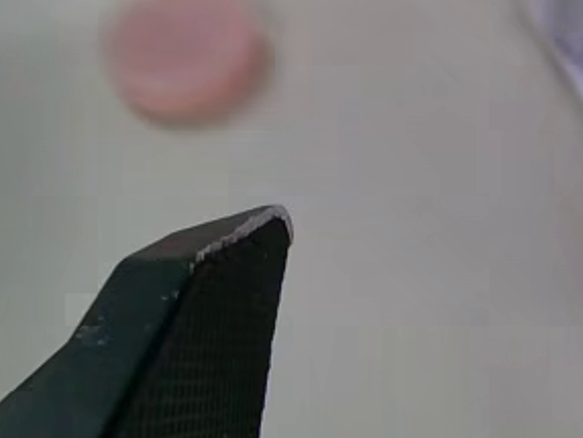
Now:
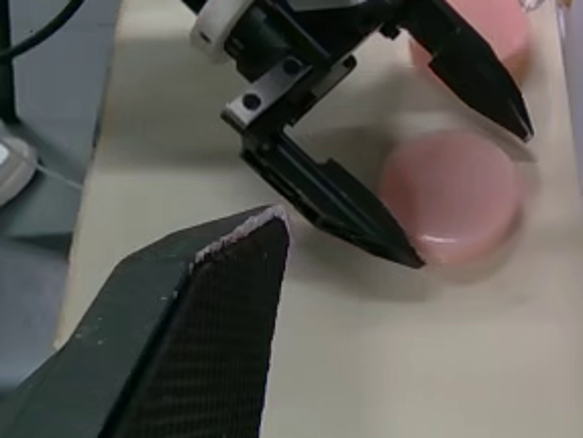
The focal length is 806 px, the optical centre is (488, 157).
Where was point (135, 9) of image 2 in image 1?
out of view
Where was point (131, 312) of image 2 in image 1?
on the gripper
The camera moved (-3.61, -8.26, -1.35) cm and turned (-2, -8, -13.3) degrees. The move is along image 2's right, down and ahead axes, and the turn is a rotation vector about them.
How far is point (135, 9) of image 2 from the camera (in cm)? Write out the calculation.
Match in image 1: out of view, so can't triangulate
Depth ≈ 37.0 cm
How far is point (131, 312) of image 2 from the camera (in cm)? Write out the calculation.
Match in image 1: it moves with the camera, so can't triangulate
Depth ≈ 6.8 cm
